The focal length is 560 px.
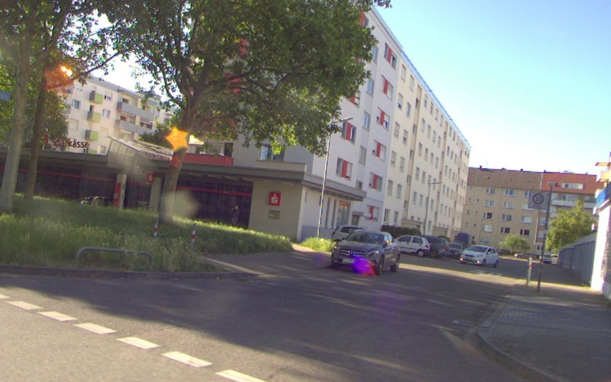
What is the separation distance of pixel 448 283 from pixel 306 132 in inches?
372

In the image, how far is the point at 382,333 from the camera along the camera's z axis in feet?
28.6

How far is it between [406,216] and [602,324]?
168 ft

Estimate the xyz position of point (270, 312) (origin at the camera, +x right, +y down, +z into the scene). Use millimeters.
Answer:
(-580, 1921, 9152)

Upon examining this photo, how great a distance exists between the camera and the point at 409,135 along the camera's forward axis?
62.0 m

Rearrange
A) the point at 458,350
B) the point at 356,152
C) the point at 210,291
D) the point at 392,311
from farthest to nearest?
the point at 356,152 → the point at 392,311 → the point at 210,291 → the point at 458,350

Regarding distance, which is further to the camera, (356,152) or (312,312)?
(356,152)

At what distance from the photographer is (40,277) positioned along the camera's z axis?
9415 millimetres

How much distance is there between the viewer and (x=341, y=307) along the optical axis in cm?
1103

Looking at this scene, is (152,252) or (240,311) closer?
(240,311)

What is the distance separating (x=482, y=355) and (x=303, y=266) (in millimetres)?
11819

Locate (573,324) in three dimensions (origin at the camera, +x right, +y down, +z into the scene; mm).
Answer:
(6026, 2941, 13375)

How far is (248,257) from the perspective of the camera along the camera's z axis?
19317 mm

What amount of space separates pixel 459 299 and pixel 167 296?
9.47 meters

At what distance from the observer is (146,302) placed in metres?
8.47

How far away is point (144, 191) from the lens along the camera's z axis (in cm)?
4311

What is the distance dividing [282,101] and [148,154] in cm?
1968

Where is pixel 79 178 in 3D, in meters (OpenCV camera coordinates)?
(-17.74, -0.98, 42.47)

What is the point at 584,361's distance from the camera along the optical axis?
26.8 feet

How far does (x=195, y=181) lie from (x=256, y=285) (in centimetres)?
2639

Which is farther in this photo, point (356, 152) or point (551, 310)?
point (356, 152)

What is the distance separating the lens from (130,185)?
1630 inches

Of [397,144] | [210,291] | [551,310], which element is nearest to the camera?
[210,291]
